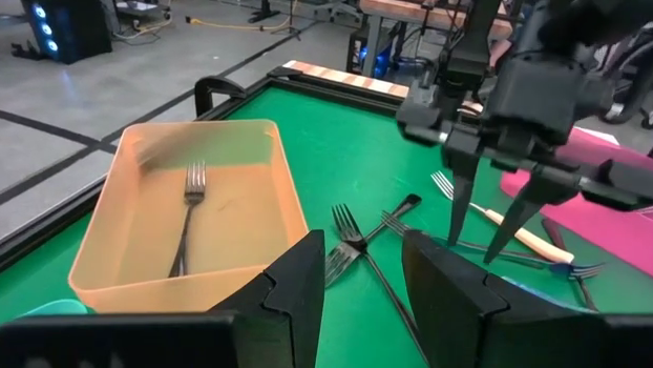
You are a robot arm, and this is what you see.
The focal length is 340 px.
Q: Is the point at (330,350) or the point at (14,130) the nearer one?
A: point at (330,350)
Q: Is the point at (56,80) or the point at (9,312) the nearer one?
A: point at (9,312)
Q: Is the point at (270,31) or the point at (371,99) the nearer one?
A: point at (371,99)
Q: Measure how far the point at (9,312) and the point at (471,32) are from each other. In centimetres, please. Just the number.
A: 65.5
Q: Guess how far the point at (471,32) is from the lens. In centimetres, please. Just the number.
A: 52.9
